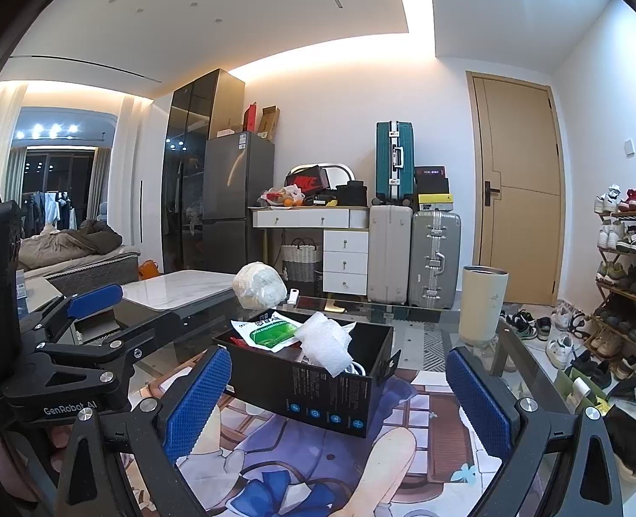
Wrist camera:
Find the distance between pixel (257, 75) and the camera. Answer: The range from the camera to pixel (257, 75) is 249.0cm.
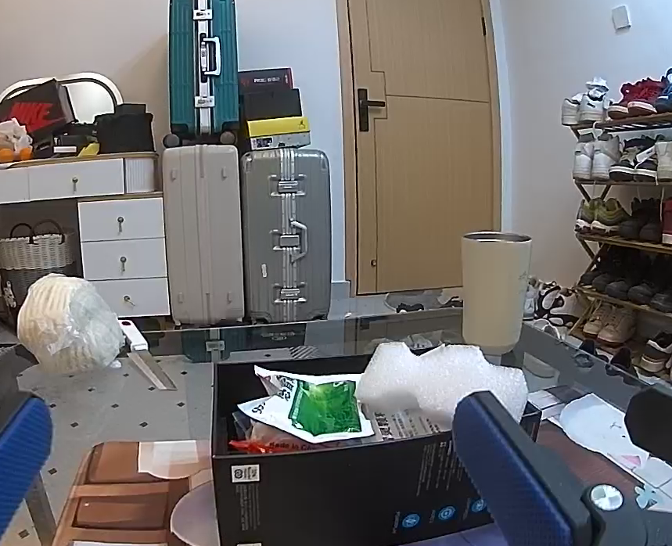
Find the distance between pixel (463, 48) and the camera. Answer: The range from the camera to pixel (463, 48) is 240.3cm.
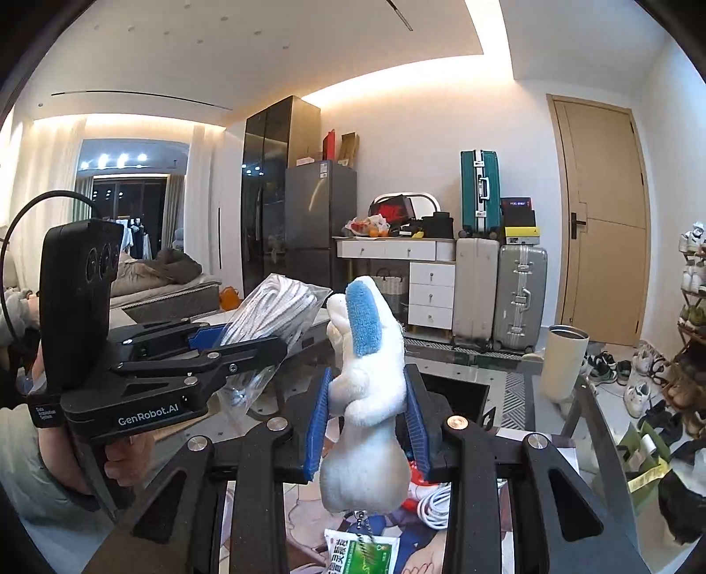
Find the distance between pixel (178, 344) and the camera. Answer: The range from the camera to pixel (178, 344) is 16.5cm.
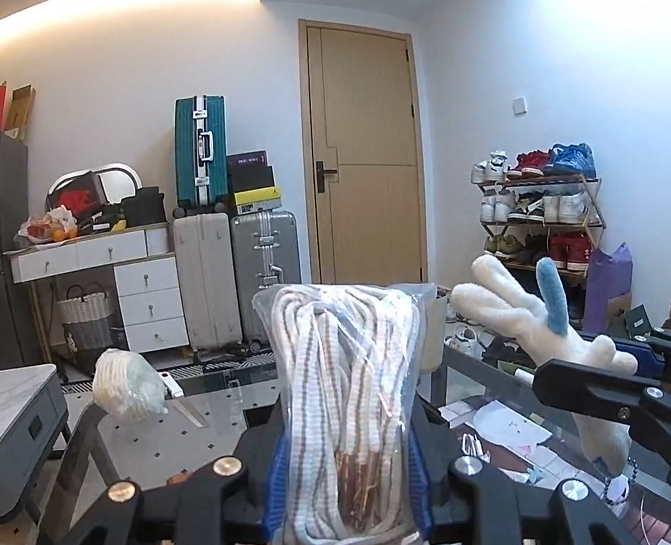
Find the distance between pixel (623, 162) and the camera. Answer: The range from the camera to pixel (623, 162) is 119.0cm.
